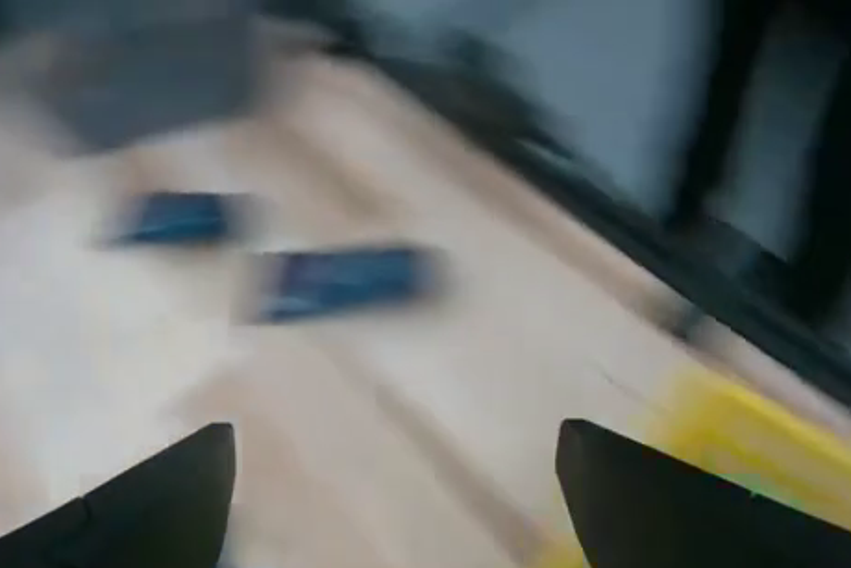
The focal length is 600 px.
**Question:** The yellow basket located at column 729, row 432: left or right of the hand?
**Answer:** Right

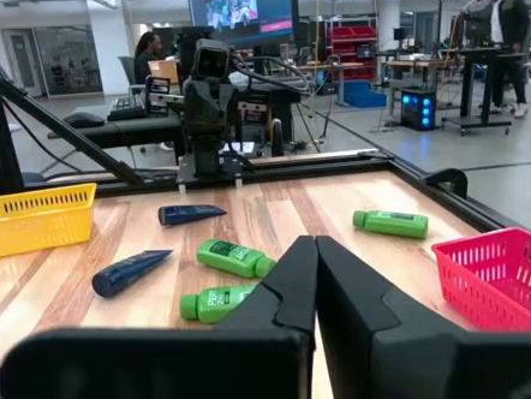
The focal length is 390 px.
**Question:** The green bottle located at column 207, row 308: left or right of the hand?
**Answer:** Left

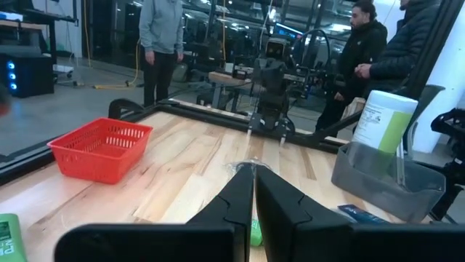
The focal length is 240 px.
**Question:** The green bottle located at column 11, row 247: left or right of the hand?
**Answer:** Left

